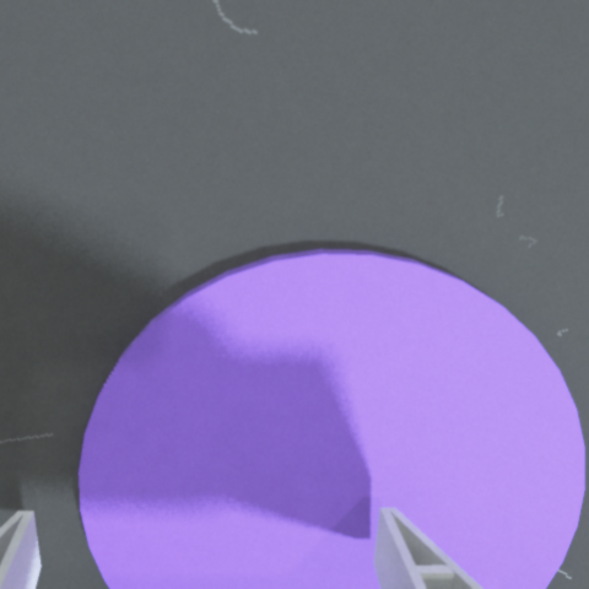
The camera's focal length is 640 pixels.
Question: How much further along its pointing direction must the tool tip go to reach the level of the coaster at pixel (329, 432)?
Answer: 0.007 m

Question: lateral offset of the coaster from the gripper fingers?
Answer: Right 0.022 m

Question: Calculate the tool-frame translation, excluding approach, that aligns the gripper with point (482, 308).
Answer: Right 0.047 m, up 0.040 m

